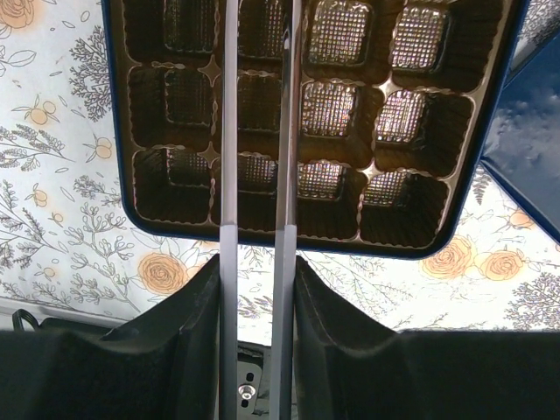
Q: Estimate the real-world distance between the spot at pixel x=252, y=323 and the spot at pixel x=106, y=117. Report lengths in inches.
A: 8 in
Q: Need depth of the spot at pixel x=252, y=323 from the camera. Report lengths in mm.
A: 311 mm
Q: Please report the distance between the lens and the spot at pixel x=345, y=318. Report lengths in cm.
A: 8 cm
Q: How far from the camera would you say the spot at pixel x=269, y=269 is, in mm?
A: 288 mm
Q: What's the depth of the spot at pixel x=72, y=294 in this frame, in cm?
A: 31 cm
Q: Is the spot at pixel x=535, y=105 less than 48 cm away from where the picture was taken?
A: yes
